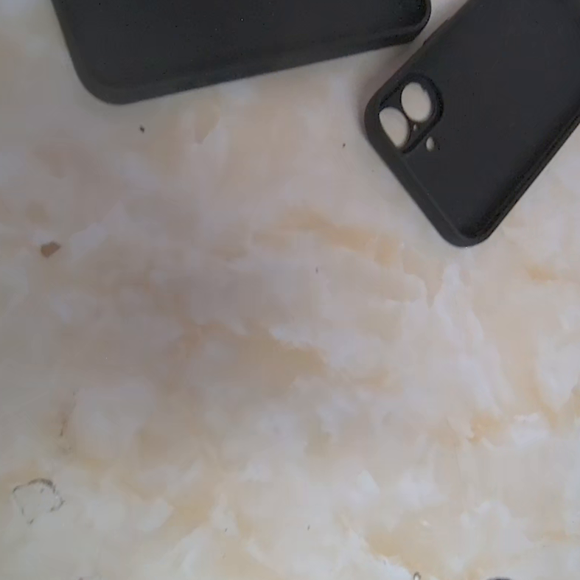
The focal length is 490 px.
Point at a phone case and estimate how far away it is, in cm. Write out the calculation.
Location: (518, 65)
Endpoints: (441, 27), (561, 145)
Apparent size = sqrt((561 - 441)**2 + (145 - 27)**2) = 168 px
Physical size ~ 7.6 cm
Distance = focal length * physical size / apparent size = 490 * 7.6 / 168 = 22.2 cm
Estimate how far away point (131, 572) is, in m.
0.17
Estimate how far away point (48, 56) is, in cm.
17.2
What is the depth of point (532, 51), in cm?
23.3
